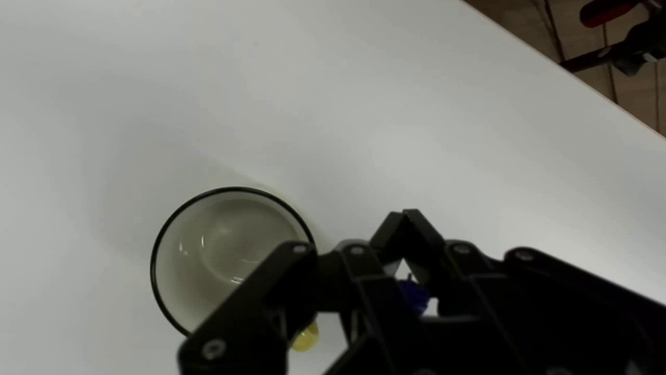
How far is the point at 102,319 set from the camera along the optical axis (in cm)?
30.1

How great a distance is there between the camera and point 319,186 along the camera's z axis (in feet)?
1.020

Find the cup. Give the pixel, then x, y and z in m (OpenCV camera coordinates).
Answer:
(223,250), at (-0.089, 0.048, 0.304)

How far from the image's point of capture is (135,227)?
0.975 ft

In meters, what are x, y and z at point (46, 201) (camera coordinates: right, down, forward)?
(-0.218, 0.009, 0.288)

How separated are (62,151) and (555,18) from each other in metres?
1.267

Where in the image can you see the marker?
[415, 296]

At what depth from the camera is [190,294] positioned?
0.290 metres

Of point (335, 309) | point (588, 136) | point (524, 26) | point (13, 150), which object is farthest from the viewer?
point (524, 26)

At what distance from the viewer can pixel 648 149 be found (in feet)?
1.122

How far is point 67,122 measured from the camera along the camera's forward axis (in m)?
0.285

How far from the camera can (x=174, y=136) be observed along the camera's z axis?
0.295m

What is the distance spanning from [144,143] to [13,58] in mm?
107

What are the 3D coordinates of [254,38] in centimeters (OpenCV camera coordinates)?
(-6.3, -11.7, 29.5)

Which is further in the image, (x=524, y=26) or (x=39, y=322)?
(x=524, y=26)

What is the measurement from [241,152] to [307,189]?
6.0 cm

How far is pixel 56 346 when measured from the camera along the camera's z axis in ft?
0.982

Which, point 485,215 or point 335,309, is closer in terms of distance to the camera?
point 335,309

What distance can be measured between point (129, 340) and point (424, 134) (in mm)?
291
